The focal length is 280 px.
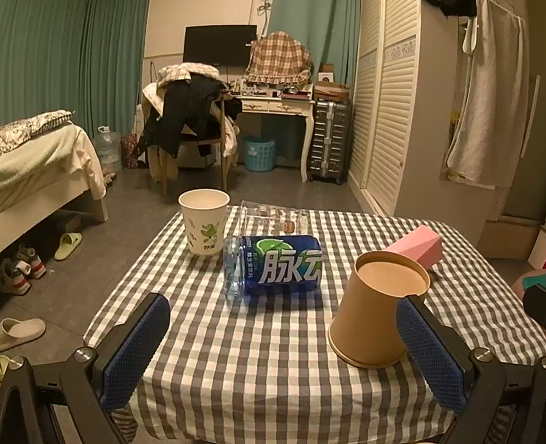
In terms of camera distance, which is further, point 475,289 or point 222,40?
point 222,40

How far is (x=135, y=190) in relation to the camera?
1997 millimetres

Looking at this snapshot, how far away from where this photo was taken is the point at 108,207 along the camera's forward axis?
5.539ft

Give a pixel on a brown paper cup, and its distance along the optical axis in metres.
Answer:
(375, 310), 0.208 metres

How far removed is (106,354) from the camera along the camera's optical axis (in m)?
0.068

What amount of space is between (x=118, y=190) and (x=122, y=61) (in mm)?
1741

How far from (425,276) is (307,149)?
215.8 centimetres

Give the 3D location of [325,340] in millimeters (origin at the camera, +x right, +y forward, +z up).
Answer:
(53, 261, -121)

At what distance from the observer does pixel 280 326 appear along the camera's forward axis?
27.8 centimetres

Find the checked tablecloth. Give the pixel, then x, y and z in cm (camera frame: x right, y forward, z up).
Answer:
(274, 350), at (0.1, 24.8, -12.4)

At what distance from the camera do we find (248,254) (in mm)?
290

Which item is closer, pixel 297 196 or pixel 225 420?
pixel 225 420

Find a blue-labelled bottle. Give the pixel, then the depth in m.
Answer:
[274,271], 0.294 m

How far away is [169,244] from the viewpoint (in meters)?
0.408

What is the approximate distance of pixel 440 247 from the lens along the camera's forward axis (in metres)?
0.351

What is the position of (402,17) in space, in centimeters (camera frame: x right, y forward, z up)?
(75.4, 116.8, 120.3)

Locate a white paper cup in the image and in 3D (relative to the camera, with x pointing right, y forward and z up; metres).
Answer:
(203, 221), at (-0.091, 0.358, 0.001)

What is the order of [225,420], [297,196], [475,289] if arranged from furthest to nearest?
[297,196]
[475,289]
[225,420]

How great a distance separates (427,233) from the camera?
355 mm

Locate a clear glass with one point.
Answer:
(274, 219)

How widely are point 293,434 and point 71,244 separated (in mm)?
1474

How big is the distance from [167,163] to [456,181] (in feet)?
6.007
